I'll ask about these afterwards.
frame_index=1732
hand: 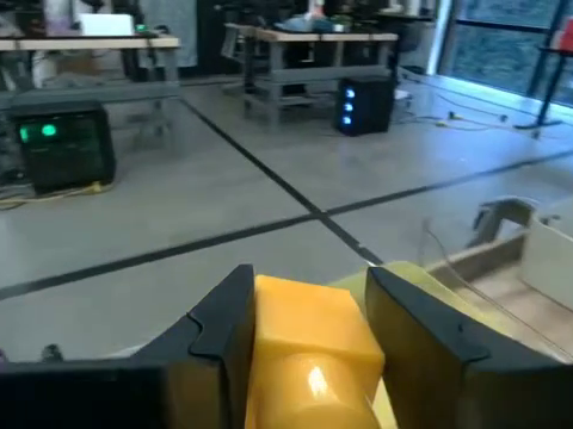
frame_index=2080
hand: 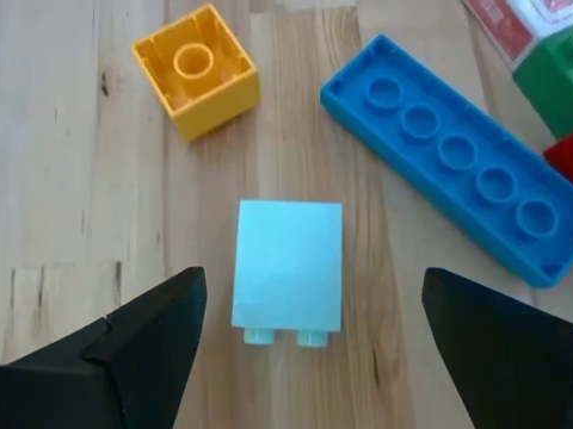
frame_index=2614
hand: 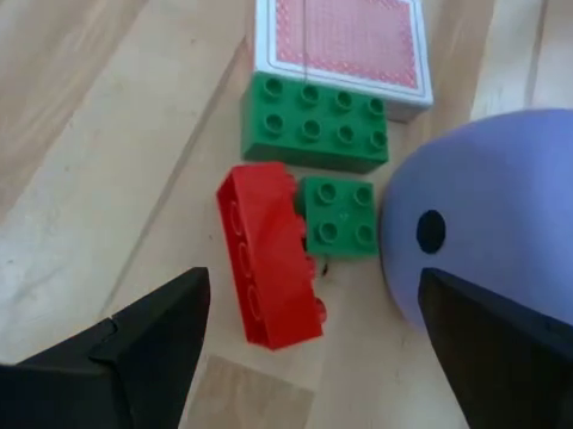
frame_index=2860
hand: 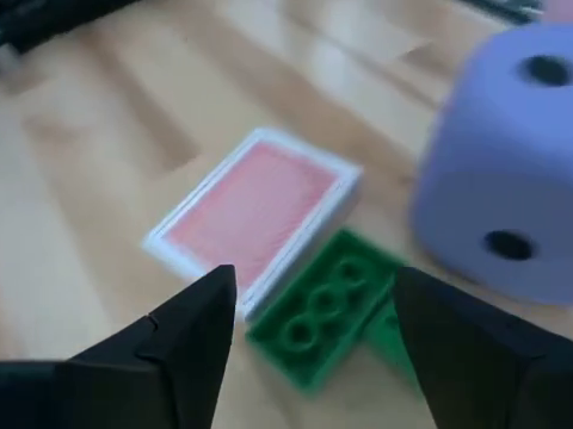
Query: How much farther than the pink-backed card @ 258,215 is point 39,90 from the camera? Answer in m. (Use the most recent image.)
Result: About 0.11 metres.
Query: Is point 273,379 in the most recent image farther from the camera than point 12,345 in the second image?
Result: Yes.
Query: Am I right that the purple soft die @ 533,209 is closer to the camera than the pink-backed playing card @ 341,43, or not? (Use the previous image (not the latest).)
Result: Yes.
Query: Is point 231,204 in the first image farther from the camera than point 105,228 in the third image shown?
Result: Yes.
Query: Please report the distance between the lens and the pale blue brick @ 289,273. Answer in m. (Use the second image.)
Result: About 0.12 metres.
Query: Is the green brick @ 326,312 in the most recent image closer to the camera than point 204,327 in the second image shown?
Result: No.
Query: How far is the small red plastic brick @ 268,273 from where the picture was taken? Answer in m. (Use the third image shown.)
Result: About 0.13 metres.
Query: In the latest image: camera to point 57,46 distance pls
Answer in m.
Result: About 0.33 metres.
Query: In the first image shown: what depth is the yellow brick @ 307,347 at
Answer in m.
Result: About 0.08 metres.
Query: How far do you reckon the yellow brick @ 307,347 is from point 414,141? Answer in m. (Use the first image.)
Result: About 3.62 metres.
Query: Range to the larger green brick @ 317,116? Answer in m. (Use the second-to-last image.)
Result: About 0.17 metres.
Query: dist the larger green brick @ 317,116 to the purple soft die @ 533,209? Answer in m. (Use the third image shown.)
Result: About 0.09 metres.
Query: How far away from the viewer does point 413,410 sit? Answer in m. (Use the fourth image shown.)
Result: About 0.15 metres.
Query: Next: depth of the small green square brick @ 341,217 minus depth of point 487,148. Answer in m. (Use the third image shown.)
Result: About 0.03 metres.
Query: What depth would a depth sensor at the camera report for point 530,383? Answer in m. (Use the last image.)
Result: About 0.06 metres.
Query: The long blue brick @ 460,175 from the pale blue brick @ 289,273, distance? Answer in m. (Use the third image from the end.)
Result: About 0.07 metres.
